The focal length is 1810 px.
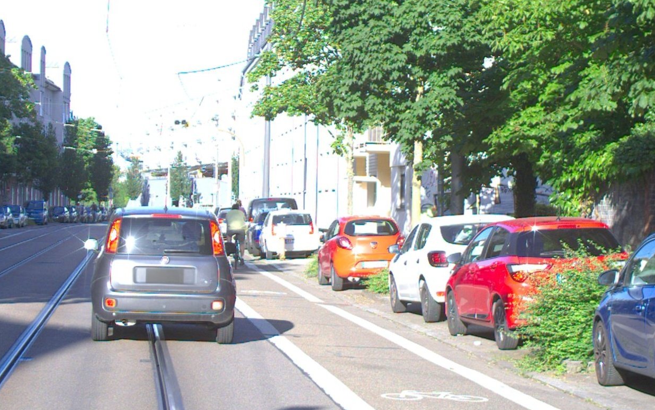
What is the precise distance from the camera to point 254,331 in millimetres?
22291

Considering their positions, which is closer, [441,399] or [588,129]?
[441,399]

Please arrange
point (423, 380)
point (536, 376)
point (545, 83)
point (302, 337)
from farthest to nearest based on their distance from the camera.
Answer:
point (545, 83) → point (302, 337) → point (536, 376) → point (423, 380)

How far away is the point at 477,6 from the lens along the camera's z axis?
31.6 m

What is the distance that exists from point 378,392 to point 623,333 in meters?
2.46

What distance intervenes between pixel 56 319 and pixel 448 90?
14366 millimetres

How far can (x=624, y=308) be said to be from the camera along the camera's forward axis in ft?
53.4

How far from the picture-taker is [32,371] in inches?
648

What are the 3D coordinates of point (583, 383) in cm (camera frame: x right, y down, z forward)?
(241, 166, 1716)

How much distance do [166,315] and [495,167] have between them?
24.3 meters

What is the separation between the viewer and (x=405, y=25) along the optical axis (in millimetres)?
32115

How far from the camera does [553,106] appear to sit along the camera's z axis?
35039mm

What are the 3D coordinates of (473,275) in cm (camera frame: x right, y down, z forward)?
(186, 90, 2326)

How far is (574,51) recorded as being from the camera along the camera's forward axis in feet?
97.7

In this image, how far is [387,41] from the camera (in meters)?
32.0

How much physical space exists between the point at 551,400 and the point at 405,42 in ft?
56.6

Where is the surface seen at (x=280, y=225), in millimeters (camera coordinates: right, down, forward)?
(-1406, 625, 54727)

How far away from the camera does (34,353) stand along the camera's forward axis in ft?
60.4

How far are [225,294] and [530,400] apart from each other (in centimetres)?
498

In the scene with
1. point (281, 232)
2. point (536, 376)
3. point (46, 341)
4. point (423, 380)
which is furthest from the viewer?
point (281, 232)

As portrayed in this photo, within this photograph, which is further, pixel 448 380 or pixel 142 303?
pixel 142 303

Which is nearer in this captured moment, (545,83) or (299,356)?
(299,356)

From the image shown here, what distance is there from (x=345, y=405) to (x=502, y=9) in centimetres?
1558
